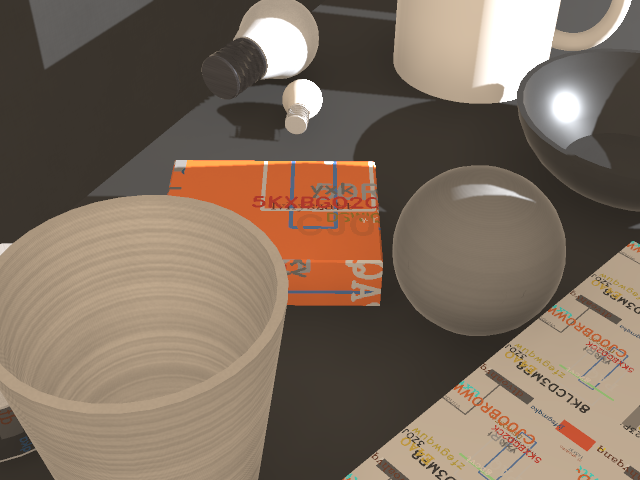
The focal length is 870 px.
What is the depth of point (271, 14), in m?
0.47
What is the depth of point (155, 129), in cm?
104.1
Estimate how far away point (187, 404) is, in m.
0.21
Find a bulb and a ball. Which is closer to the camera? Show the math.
Bulb: pixel (263, 48), depth ≈ 46.7 cm
Ball: pixel (479, 250), depth ≈ 30.8 cm
Depths: 30.8 < 46.7
Closer: ball
